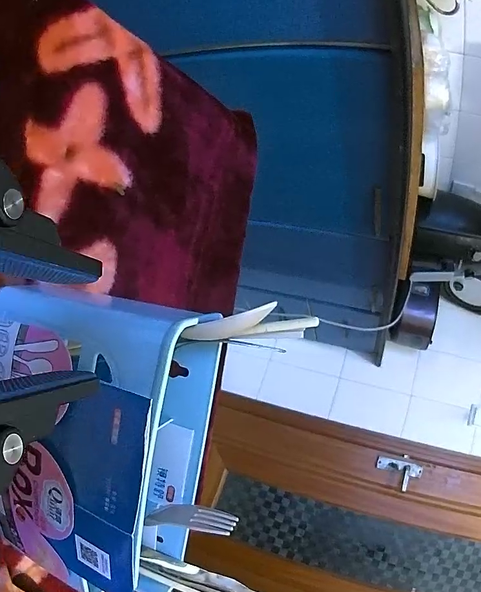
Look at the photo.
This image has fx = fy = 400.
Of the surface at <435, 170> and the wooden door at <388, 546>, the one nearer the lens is the surface at <435, 170>.
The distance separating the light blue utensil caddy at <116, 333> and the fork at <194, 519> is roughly 11.5 cm.
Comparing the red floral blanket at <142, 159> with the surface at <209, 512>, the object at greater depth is the red floral blanket at <142, 159>.
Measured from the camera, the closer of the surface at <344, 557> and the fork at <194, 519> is the fork at <194, 519>.
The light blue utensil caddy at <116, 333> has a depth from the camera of 16.4 cm.
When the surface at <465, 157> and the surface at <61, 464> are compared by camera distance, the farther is the surface at <465, 157>.
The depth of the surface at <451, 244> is 103.3 cm.
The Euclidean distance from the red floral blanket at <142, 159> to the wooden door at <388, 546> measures 145.6 cm.
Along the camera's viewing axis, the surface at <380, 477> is 127.6 cm out.
